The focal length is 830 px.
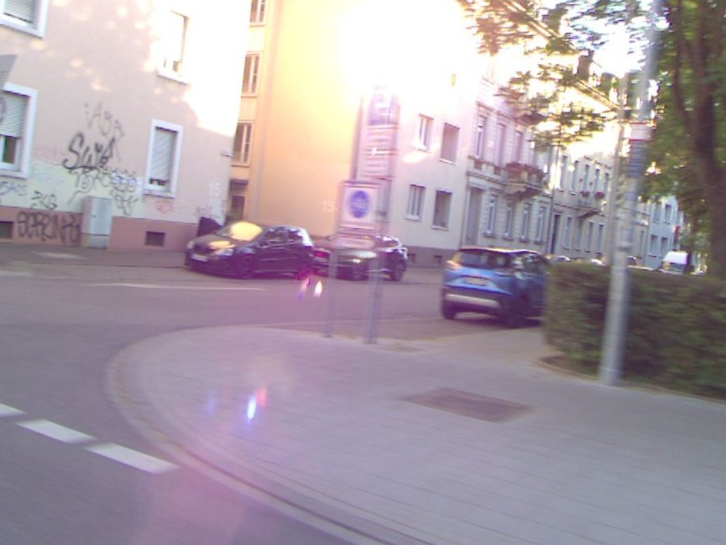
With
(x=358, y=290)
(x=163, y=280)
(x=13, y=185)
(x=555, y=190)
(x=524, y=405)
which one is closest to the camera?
(x=524, y=405)

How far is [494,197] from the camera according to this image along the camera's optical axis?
43.6 m

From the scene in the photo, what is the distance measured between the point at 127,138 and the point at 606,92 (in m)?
13.6

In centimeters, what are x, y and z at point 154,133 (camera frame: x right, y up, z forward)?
(-614, 390, 2384)

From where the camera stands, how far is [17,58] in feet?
63.4

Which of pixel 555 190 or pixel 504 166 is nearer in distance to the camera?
pixel 504 166

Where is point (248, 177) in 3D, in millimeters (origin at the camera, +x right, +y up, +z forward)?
(-4708, 3755, 33690)

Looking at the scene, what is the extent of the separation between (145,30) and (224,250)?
7007 millimetres

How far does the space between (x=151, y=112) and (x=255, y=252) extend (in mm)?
5704

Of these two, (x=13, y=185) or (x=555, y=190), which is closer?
(x=13, y=185)

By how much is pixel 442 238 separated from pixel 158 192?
17264mm

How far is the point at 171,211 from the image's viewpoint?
2497cm

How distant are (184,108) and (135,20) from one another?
3.14 metres

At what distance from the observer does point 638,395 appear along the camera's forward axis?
9.27m

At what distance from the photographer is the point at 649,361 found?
9.92 meters

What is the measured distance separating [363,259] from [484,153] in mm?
31149

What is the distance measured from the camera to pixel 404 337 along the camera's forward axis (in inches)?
537

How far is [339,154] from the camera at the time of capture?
31836mm

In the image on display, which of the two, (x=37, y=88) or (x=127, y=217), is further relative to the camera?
(x=127, y=217)

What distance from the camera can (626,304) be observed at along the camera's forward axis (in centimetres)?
955

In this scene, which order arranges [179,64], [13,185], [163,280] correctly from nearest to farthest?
[163,280], [13,185], [179,64]

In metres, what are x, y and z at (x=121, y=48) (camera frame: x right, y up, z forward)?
(-6.65, 5.93, 22.23)

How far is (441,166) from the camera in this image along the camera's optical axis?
37.7 meters
